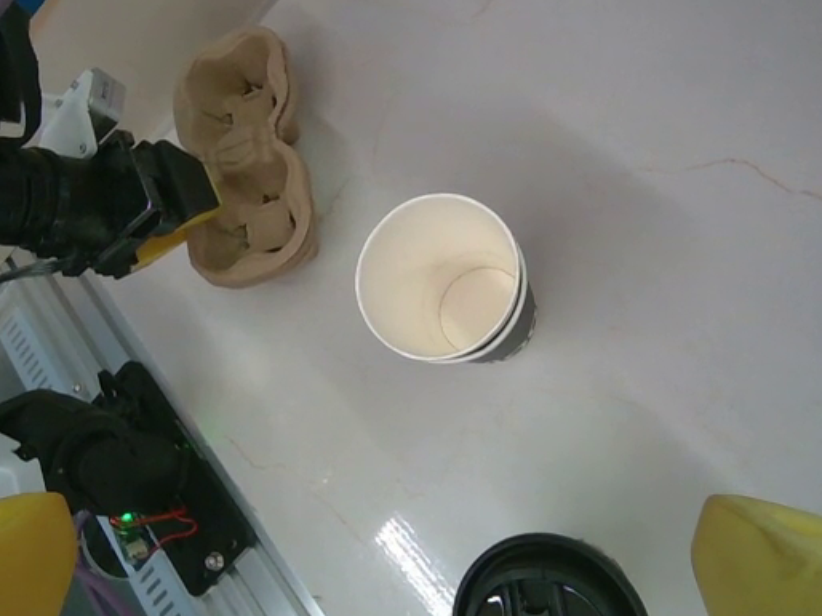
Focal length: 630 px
- Along the approach direction, how far must the gripper still advance to reach the open white cup? Use a full sentence.
- The gripper's remaining advance to be level with the open white cup is 30.9 centimeters.
- What's the distance to the brown pulp cup carrier from the camera position? Use a full sentence.
- The camera is separated from the brown pulp cup carrier by 49.2 centimeters.
- Tell me the sideways distance I'd have to cover to line up with the open white cup. Use a full sentence.
- Measured sideways from the fingers, the position of the open white cup is 4.0 centimeters right.
- sideways offset the brown pulp cup carrier vs gripper
Use a full sentence.
- Measured left/right from the fingertips, the brown pulp cup carrier sits 10.5 centimeters left.
